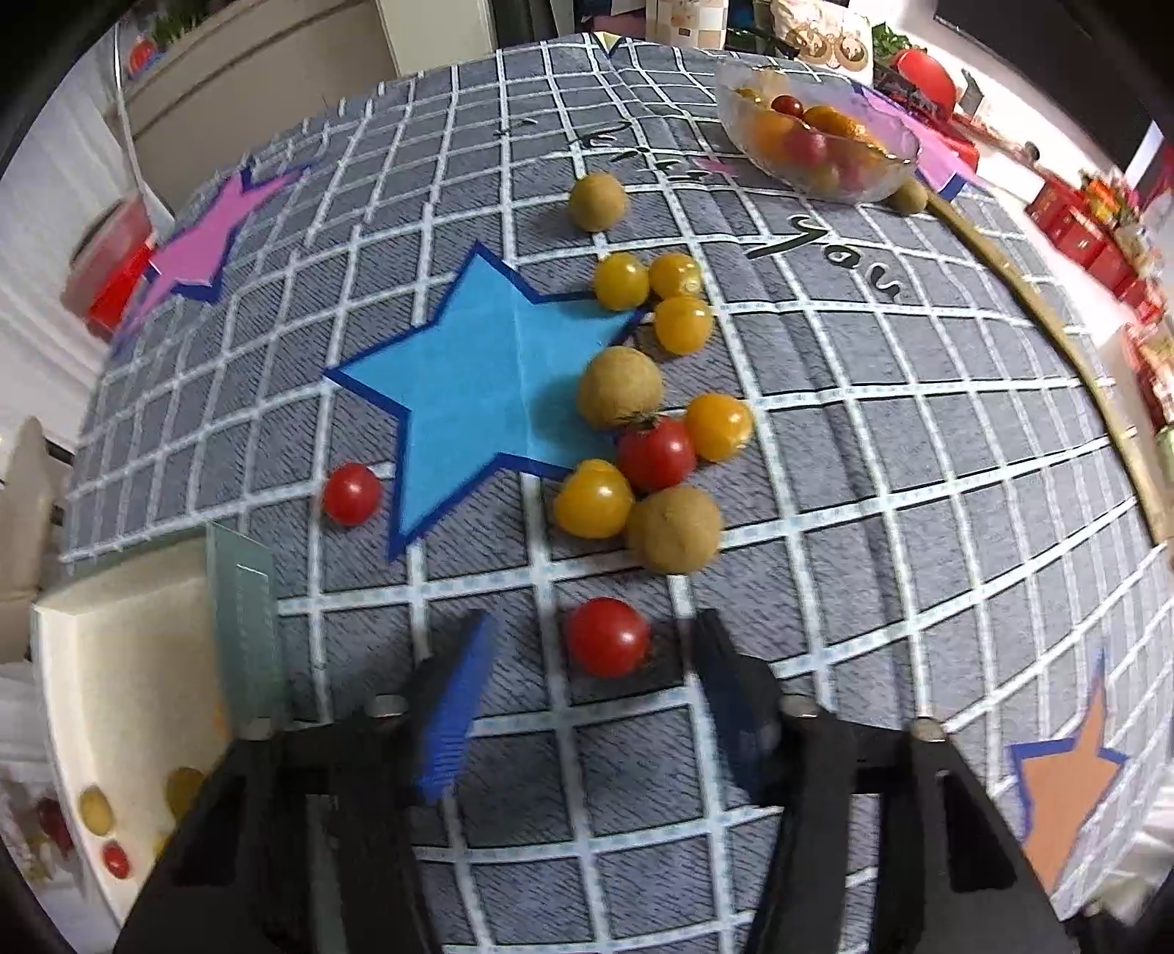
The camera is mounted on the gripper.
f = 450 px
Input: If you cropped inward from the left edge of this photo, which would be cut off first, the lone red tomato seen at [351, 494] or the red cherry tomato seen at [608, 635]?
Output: the lone red tomato
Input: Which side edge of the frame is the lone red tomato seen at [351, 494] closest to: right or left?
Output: left
